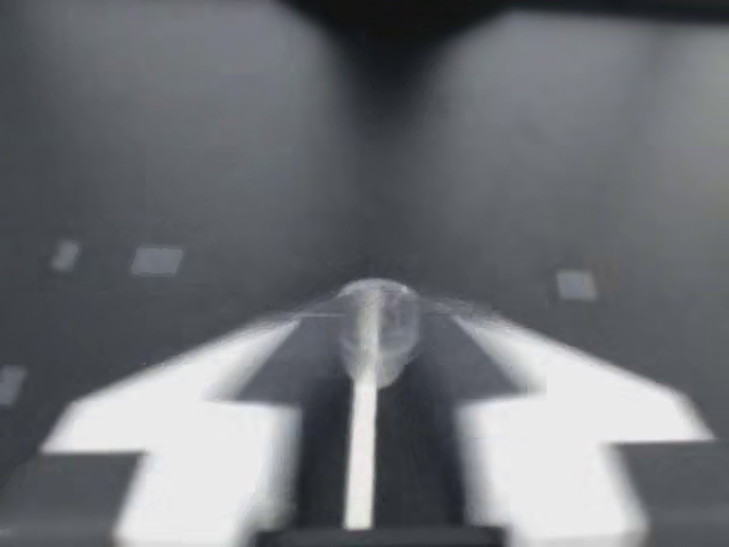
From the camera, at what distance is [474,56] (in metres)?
0.523

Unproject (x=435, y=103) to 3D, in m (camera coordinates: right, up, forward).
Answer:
(0.032, 0.110, 0.481)

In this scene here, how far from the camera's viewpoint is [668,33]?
1.838 feet

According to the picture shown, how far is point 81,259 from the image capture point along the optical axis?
37.1 centimetres

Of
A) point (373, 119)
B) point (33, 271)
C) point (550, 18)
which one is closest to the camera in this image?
point (33, 271)

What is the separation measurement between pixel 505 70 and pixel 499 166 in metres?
0.109

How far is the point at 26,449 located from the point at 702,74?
485 millimetres

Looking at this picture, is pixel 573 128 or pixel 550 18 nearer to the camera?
pixel 573 128

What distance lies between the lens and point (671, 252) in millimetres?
396

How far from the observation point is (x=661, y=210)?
1.374ft

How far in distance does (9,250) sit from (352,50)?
0.268 m

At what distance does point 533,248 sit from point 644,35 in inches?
10.32

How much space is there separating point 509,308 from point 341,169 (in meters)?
0.136

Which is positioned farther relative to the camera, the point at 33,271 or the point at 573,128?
the point at 573,128

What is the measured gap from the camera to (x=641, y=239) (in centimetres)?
40.2

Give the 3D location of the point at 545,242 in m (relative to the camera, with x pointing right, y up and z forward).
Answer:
(0.086, 0.015, 0.397)

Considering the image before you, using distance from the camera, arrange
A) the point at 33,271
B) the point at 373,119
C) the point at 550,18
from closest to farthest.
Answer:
the point at 33,271
the point at 373,119
the point at 550,18

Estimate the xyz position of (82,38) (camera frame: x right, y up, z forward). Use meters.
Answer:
(-0.216, 0.164, 0.514)

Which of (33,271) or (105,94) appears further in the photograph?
(105,94)

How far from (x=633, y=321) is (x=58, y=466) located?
337mm

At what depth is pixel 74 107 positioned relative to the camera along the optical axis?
0.458 metres

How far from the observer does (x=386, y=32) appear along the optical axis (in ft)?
1.771

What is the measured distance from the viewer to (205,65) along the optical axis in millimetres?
498
